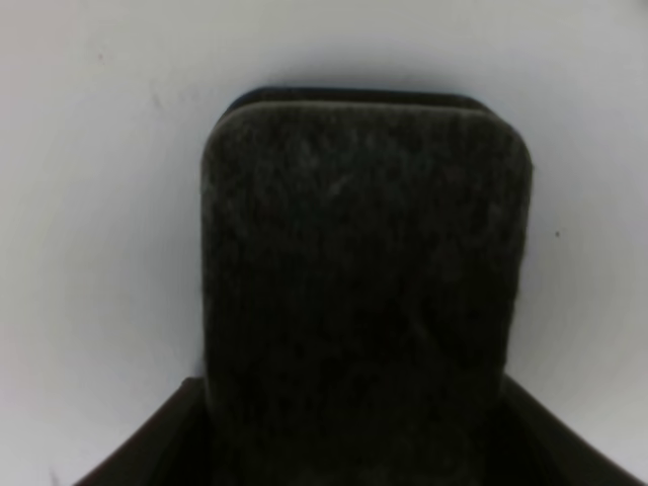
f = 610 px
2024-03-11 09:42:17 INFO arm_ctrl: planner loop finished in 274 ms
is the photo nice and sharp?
no, it's pretty soft and blurry overall.
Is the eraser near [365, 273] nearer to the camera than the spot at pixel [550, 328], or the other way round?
The eraser near [365, 273]
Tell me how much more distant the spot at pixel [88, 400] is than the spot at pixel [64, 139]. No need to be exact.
21 millimeters
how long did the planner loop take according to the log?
it took 274 ms.
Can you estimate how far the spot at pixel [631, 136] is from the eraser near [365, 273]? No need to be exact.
59 millimeters
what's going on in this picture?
a dark, fuzzy-looking block with rounded corners is in front of a pale surface, with dark gripper parts at the bottom on either side of it.
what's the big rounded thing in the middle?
a dark felt-like block, maybe an eraser
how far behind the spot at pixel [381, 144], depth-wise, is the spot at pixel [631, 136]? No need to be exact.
24 millimeters
